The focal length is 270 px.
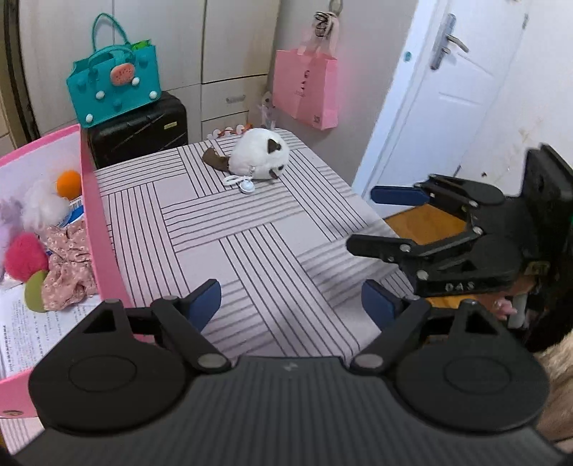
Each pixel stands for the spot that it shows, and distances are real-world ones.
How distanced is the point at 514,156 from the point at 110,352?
174.9 cm

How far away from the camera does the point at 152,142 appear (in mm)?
792

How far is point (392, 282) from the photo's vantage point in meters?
0.31

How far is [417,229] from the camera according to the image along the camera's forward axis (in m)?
1.34

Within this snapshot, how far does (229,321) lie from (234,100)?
3.741 ft

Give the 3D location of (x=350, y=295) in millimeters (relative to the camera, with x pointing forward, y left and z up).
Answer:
(291, -71, -85)

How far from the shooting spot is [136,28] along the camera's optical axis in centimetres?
63.0

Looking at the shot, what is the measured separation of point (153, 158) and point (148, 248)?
18.2cm

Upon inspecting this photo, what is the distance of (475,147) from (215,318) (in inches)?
66.26

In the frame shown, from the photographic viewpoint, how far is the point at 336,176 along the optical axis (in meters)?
0.44

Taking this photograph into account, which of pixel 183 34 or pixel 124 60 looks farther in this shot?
pixel 183 34

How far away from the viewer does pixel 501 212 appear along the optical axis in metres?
0.18

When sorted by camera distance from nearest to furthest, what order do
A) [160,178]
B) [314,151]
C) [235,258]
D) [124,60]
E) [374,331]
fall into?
[374,331] → [235,258] → [160,178] → [124,60] → [314,151]

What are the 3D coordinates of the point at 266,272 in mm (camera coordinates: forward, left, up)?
(294, 24, -57)

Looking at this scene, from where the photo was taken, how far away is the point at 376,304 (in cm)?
12.1

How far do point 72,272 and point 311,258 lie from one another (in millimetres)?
269

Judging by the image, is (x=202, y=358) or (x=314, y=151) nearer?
(x=202, y=358)

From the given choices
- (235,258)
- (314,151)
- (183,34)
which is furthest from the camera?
(314,151)

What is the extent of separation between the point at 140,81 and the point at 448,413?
93.1 cm

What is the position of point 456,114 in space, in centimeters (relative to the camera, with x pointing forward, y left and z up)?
(97.2, -76.5, 48.3)

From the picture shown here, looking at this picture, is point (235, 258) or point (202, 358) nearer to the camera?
point (202, 358)

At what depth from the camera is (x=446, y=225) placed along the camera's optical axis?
142.1cm

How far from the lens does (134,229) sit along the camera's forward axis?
11.63 inches
